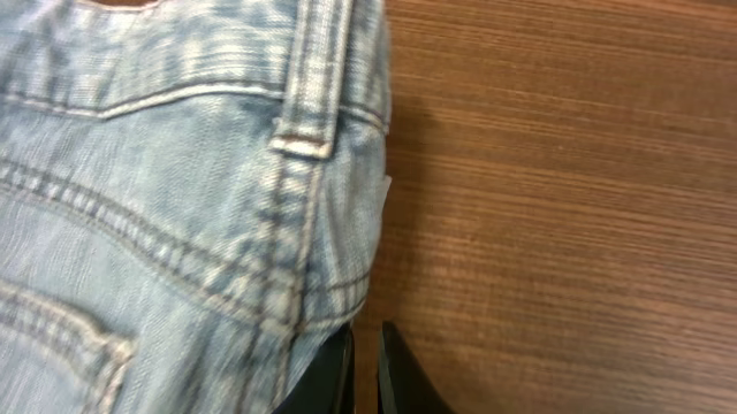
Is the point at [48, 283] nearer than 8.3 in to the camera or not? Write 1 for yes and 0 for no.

1

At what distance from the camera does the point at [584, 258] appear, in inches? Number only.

5.6

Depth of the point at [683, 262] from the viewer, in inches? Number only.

5.6

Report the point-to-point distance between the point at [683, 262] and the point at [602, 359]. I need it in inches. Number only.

2.0

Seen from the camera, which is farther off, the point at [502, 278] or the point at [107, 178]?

point at [502, 278]

